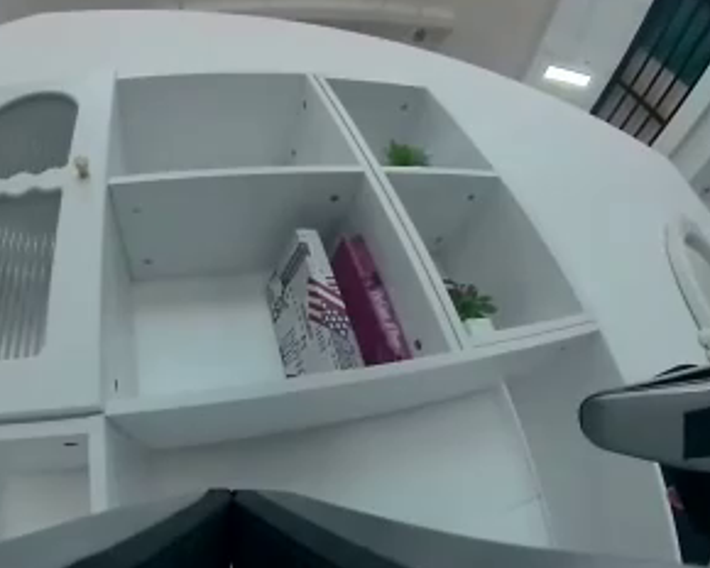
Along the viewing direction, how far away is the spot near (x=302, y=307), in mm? Roughly 554 mm from the viewpoint.
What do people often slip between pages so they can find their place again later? A bookmark.
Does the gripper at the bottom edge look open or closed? The dark jaws at the bottom appear to meet at the middle, so it looks closed.
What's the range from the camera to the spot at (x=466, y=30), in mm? 4505 mm.
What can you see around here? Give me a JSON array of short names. ["white shelving unit", "white book", "dark pink book", "green plants", "cabinet door with ribbed glass", "ceiling light", "gripper"]
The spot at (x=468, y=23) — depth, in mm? The spot at (x=468, y=23) sits about 4430 mm away.
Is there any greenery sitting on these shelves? Yes, there is.
